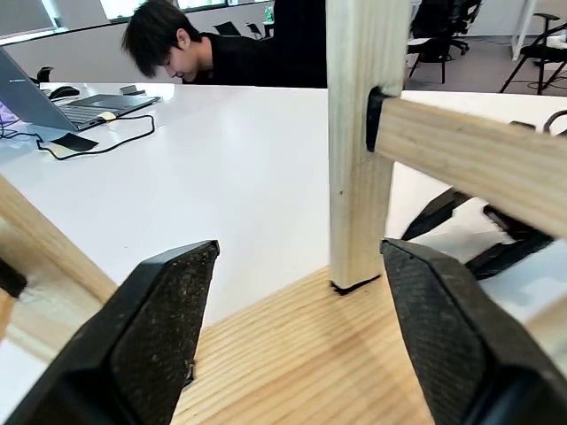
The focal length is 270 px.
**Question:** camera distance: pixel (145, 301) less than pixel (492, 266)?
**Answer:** Yes.

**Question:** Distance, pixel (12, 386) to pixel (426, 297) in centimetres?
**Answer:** Just about 25.0 cm.

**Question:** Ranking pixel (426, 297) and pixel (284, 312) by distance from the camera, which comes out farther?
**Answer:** It would be pixel (284, 312).

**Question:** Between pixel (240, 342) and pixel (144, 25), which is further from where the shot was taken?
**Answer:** Pixel (144, 25) is farther.

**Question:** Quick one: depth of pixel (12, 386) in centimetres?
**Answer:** Somewhere near 16.7 cm.

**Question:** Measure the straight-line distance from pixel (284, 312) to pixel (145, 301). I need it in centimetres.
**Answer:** I'd say 12.9 cm.

